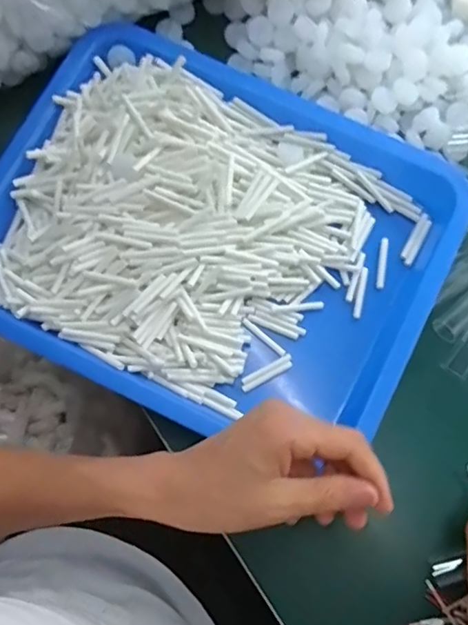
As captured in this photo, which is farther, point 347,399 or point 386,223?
point 386,223

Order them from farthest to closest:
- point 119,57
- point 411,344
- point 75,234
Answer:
point 119,57
point 75,234
point 411,344

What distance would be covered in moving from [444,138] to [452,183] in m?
0.05

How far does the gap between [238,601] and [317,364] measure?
0.759 ft

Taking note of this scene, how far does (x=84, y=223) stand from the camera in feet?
1.36

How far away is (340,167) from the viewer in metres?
0.44

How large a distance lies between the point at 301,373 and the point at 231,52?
279mm

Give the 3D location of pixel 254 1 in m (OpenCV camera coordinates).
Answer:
(0.019, -0.253, 0.491)

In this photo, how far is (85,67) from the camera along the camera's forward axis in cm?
46.5

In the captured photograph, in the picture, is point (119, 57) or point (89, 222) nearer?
point (89, 222)

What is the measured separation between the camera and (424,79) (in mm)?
452

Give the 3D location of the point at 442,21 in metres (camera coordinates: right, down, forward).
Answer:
(0.167, -0.227, 0.460)

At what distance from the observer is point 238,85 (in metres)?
0.46

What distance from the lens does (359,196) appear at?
1.441ft

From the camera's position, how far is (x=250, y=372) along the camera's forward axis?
40.2cm

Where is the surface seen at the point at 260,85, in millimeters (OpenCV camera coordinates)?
(22, -176, 461)

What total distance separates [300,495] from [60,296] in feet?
0.76

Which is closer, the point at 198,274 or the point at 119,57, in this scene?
the point at 198,274

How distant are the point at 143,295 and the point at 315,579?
241mm

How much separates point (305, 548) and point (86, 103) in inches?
14.69

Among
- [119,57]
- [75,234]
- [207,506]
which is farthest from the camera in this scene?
[119,57]

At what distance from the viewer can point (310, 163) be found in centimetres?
44.0

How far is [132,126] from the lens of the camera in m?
0.43
